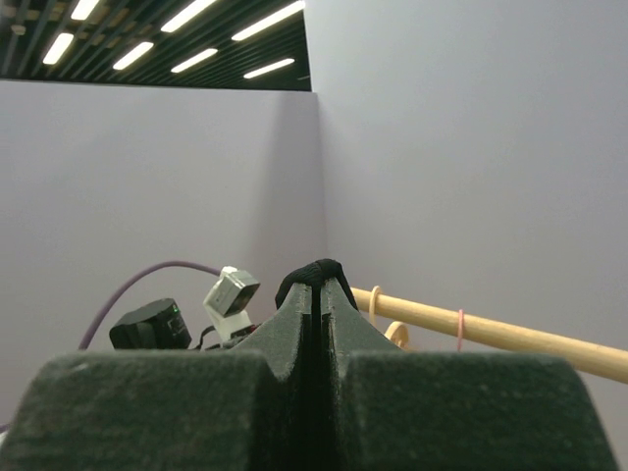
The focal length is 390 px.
<question>I'd like the distance from the camera to the fabric at (312, 274).</question>
<answer>14.0 cm</answer>
<question>What is the distance between the camera and the spot at (548, 287)?</question>
<answer>67.9 cm</answer>
<question>Let me know whether the spot at (479, 169) is farther from the camera than 100 cm. Reply YES or NO.</question>
<answer>NO</answer>
<question>Compute the depth of the spot at (513, 267) in camera coordinates.</question>
<answer>71.8 cm</answer>
